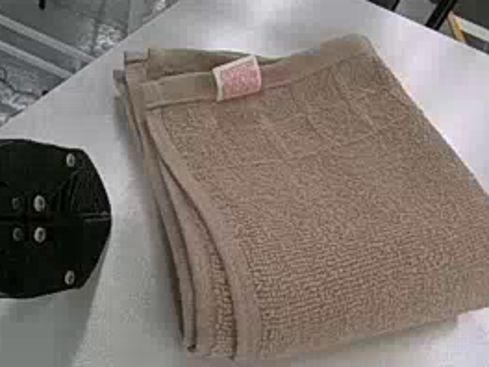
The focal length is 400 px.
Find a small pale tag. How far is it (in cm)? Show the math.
Position in the image: (238, 75)
Edges: (231, 61), (242, 95)
Span in the image = sqrt((242 - 231)**2 + (95 - 61)**2) = 36 px
Physical span ~ 2.5 cm
Depth = focal length * physical span / span in the image = 400 * 2.5 / 36 = 27.8 cm
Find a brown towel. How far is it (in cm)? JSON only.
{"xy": [343, 240], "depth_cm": 19.7}
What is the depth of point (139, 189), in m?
0.223
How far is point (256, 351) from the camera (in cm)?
16.6
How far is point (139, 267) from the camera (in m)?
0.191
